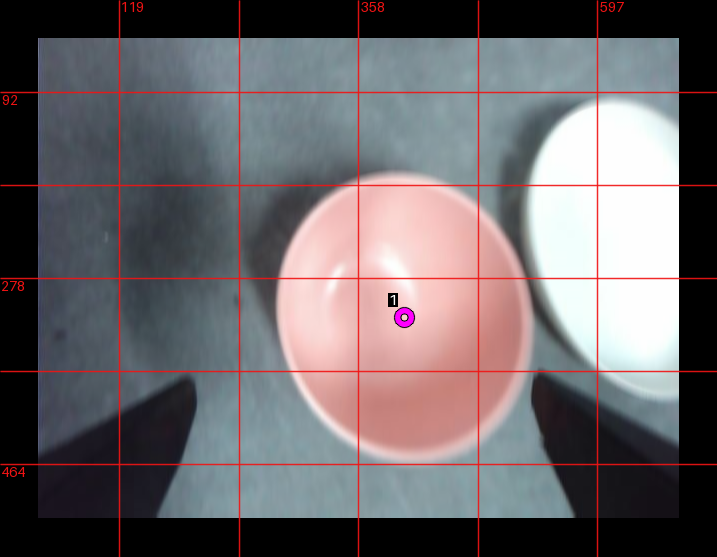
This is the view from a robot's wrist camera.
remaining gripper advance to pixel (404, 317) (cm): 11.9
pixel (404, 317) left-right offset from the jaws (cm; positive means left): -2.0
